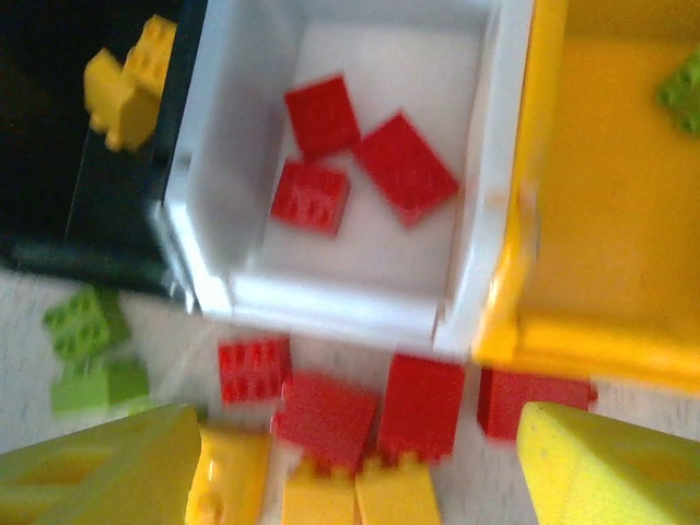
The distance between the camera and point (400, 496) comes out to 18 centimetres.
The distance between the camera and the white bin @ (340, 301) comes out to 18 centimetres.
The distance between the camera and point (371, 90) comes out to 23 centimetres.
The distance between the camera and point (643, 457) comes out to 7 centimetres.
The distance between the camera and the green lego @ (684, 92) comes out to 19 centimetres.
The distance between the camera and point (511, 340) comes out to 17 centimetres.
